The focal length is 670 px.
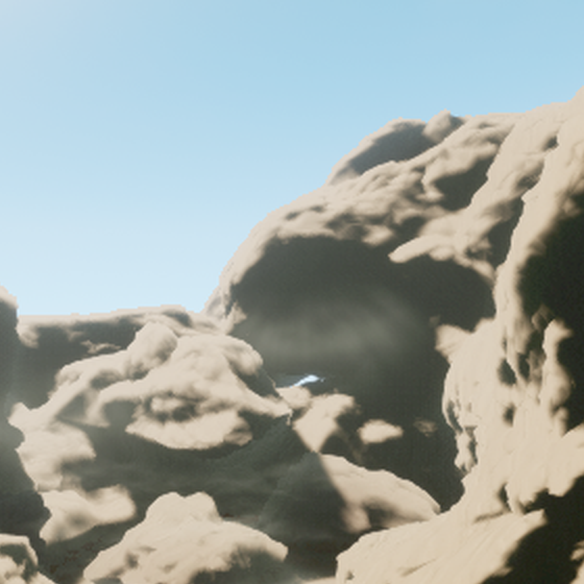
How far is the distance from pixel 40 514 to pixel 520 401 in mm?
49410

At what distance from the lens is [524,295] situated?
38.0m

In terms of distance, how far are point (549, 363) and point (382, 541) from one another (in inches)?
1304

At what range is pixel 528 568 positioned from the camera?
3359 centimetres

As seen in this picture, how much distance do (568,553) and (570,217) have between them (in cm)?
1594

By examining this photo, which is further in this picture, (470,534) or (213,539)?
(213,539)

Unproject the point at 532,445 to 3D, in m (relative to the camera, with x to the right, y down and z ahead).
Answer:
(12.19, 7.87, 38.09)

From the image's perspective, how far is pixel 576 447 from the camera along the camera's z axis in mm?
35229

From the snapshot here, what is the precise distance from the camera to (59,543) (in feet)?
251

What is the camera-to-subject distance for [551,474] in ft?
115

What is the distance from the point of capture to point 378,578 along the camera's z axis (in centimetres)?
4013

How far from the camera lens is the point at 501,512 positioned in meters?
39.2

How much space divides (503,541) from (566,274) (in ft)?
43.5

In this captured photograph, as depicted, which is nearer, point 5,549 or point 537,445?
point 537,445

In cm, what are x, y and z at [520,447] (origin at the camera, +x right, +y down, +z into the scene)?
(1192, 824, 3925)

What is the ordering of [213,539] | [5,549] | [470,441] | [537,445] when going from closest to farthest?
[537,445], [5,549], [470,441], [213,539]

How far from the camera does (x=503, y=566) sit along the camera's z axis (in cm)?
3317

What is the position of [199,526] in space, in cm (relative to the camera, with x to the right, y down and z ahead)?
(-1014, 2398, 7005)

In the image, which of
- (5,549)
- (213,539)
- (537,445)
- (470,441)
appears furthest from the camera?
(213,539)

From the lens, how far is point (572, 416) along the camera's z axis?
36451mm

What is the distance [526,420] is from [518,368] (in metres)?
2.94

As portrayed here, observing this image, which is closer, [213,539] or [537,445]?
[537,445]

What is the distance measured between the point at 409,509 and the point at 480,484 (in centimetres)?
4422
